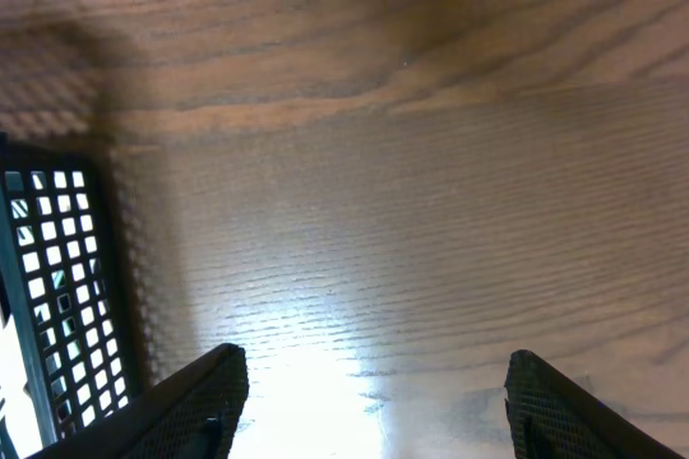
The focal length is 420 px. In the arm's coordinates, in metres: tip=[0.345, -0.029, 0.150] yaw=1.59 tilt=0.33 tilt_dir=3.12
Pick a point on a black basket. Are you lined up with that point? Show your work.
Black basket: pixel (38, 214)
Spot straight below the gripper: (371, 258)
Error right in the picture ≈ -0.156 m
Error up in the picture ≈ 0.030 m
Picture right, in the arm's axes = (cos(yaw), sin(yaw)) = (cos(1.59), sin(1.59)) = (-0.019, 1.000)
Picture up, in the arm's axes = (-sin(yaw), cos(yaw)) = (-1.000, -0.019)
Move = error right × picture right + error up × picture up = -0.156 × (-0.019, 1.000) + 0.030 × (-1.000, -0.019) = (-0.027, -0.157) m
Target = tip + move = (0.345, -0.029) + (-0.027, -0.157) = (0.318, -0.186) m
Distance to move = √((-0.027)² + (-0.157)²) = 0.159 m
Lined up (within 0.02 m)? 0.159 ≥ 0.02, so no
